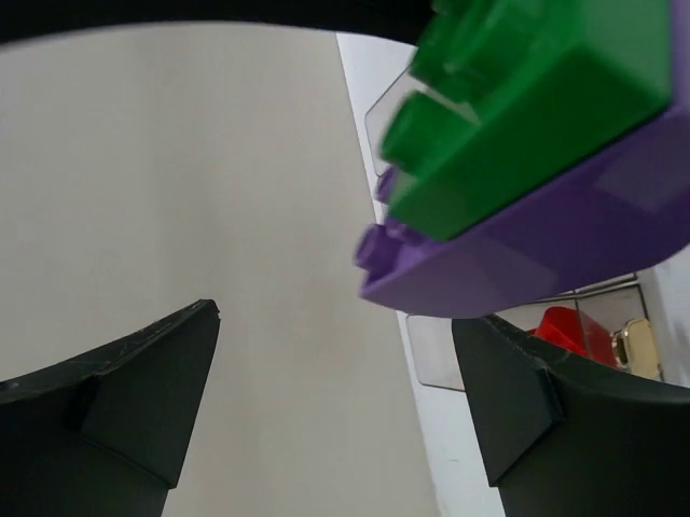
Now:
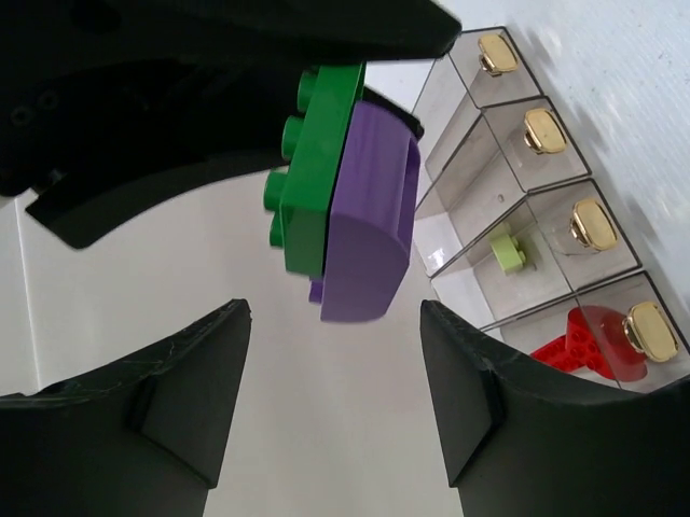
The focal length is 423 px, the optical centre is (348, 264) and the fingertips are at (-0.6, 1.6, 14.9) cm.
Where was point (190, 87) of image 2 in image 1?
out of view
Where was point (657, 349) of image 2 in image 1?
[642, 367]
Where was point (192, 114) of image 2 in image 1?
out of view
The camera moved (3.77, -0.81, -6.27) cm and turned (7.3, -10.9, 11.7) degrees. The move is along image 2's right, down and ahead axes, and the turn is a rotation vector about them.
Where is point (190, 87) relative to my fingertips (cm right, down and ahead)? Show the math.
In image 1: out of view, so can't triangulate
Estimated depth ≈ 13.6 cm
Right of the camera = (x - centre x) · depth / focal length = (190 - 348) · 13.6 / 423 = -5.1 cm
Down from the camera = (y - centre y) · depth / focal length = (87 - 264) · 13.6 / 423 = -5.7 cm
Offset = (right, down, depth) - fingertips = (-5.1, -5.7, 13.6) - (-0.6, 1.6, 14.9) = (-4.5, -7.3, -1.3) cm
Would the fingertips close on that exact spot? no
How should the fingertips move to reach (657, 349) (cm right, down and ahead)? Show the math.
In image 1: (642, 367)
Lens distortion: small
With the camera's turn undone = (642, 367) rotated by (-7.3, 10.9, -11.7) degrees = (821, 365)
Shift in x = 821 - 657 = 164 px
Pixels from centre = 821 - 348 = 473 px
Depth = (focal length · move right - pixels from centre · move ahead) / shift = (423 · 3.77 - 473 · (-6.27)) / 164 = (1594.71 - (-2965.71)) / 164 = 4560.42 / 164 = 27.8 cm
Right of the camera ≈ 20.6 cm
Down from the camera ≈ 5.7 cm
Offset = (right, down, depth) - fingertips = (20.6, 5.7, 27.8) - (-0.6, 1.6, 14.9) = (21.2, 4.1, 12.9) cm
Would the fingertips close on that exact spot? no
